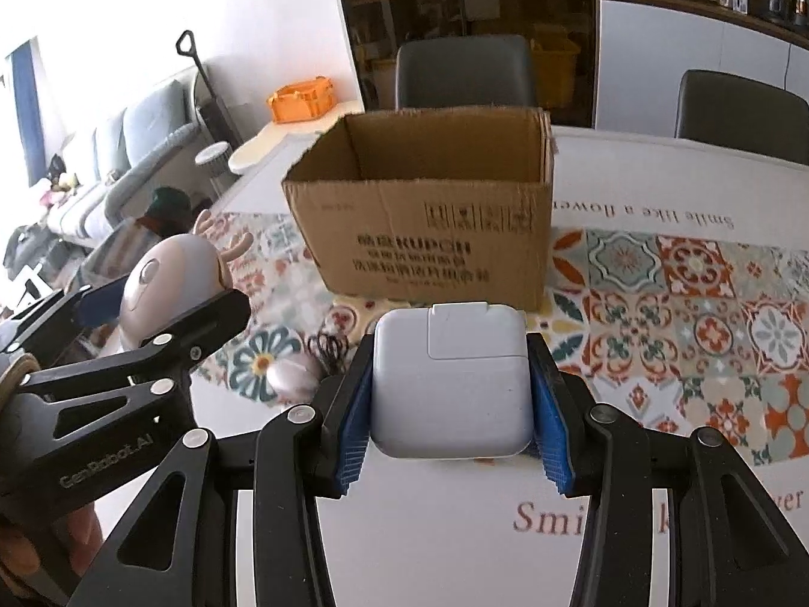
From this photo, how wide is the white square power adapter? 4.1 centimetres
Depth to the silver oval mouse, please. 29.8 centimetres
How far do you reckon the white square power adapter located at (453,382) is from the box located at (428,221)? 20.7 centimetres
